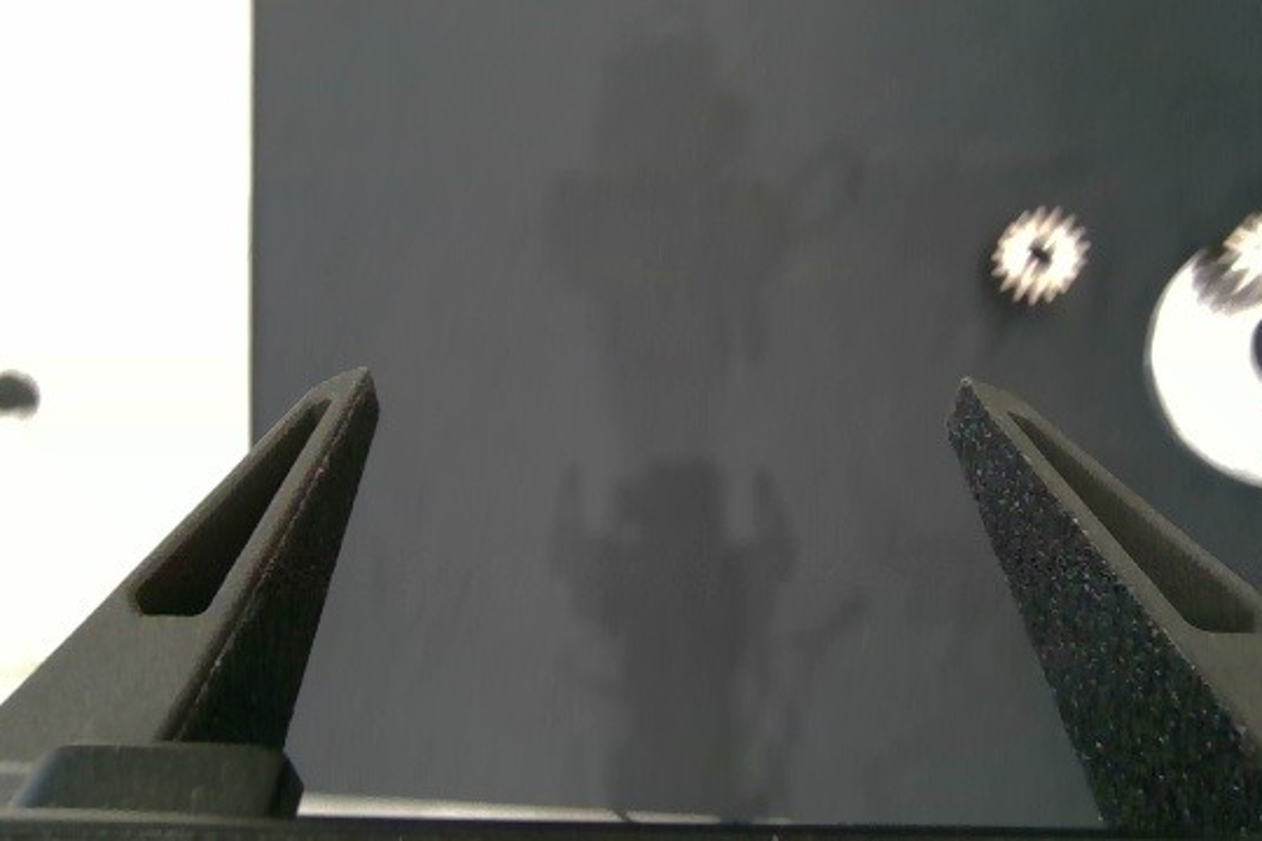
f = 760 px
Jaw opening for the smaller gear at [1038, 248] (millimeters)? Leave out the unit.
47
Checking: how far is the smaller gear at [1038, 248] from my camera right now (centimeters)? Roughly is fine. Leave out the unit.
39
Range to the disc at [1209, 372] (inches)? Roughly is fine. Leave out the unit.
15
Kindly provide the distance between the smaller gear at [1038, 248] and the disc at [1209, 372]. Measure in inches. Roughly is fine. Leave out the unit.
4
